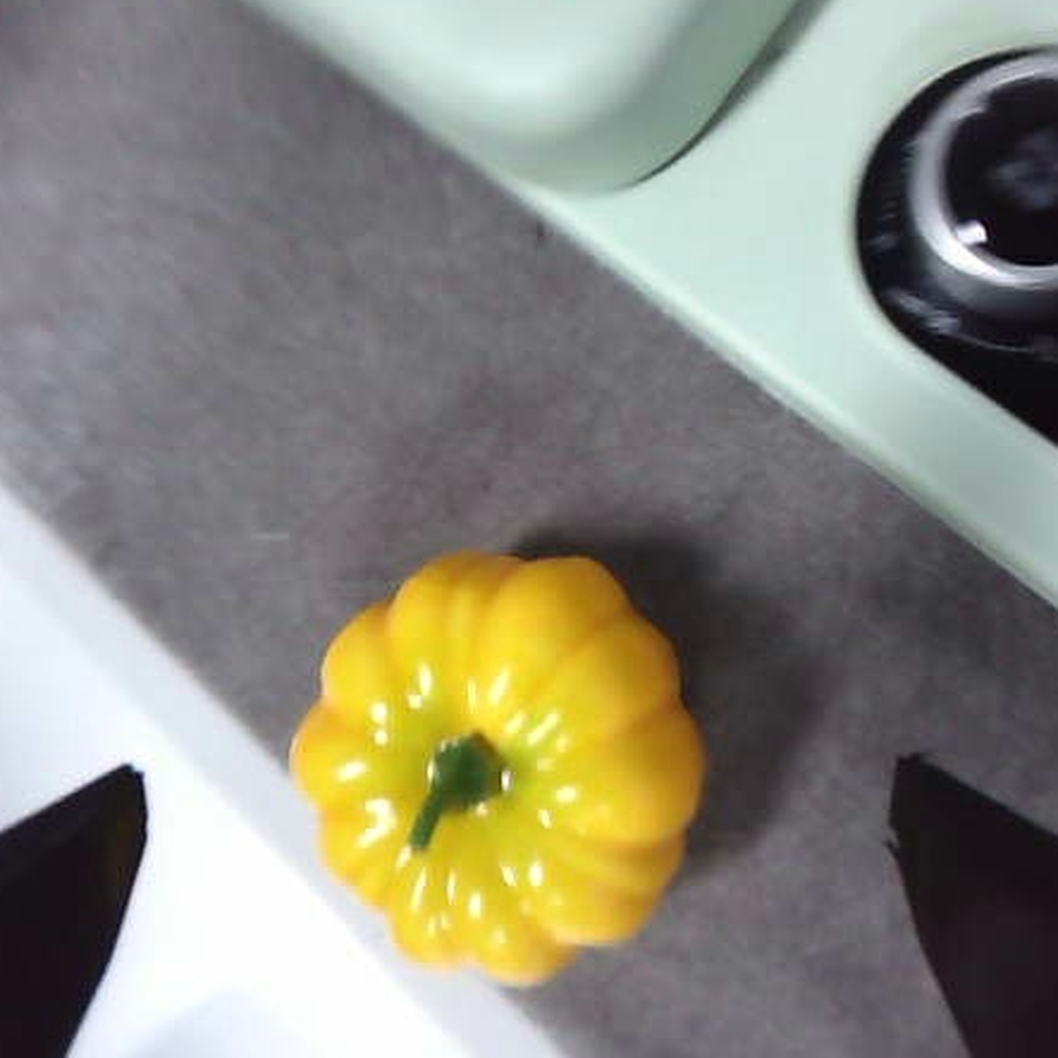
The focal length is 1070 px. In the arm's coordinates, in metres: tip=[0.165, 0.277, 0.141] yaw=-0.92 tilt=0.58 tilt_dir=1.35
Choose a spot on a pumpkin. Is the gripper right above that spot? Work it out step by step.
Pumpkin: pixel (500, 767)
Where the gripper would land: (702, 721)
Offset right in the image ~ -0.033 m
Offset up in the image ~ -0.009 m
Image right, in the arm's axes = (cos(yaw), sin(yaw)) = (cos(-0.92), sin(-0.92)) = (0.606, -0.796)
Image up, in the arm's axes = (-sin(yaw), cos(yaw)) = (0.796, 0.606)
Move = offset right * image right + offset up * image up = -0.033 * (0.606, -0.796) + (-0.009) * (0.796, 0.606) = (-0.027, 0.021) m
New position = tip + move = (0.165, 0.277) + (-0.027, 0.021) = (0.138, 0.298) m
Length of the move = sqrt((-0.027)**2 + 0.021**2) = 0.034 m
Lined up (within 0.02 m)? 0.034 >= 0.02, so no
